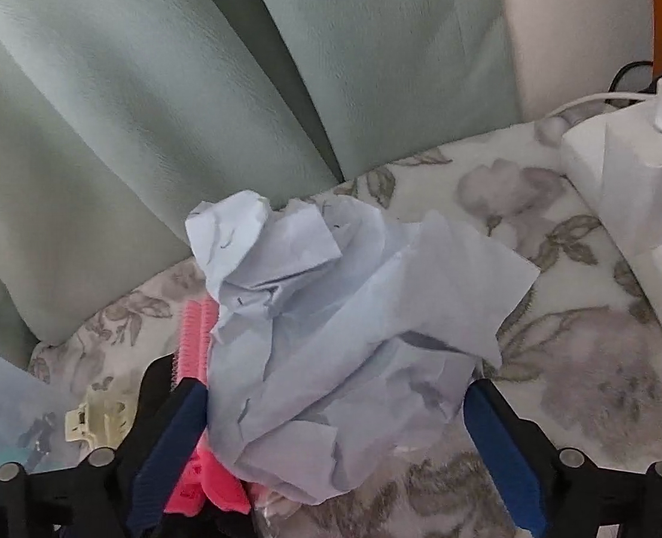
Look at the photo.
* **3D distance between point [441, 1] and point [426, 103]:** 6 cm
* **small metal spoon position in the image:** not in this picture
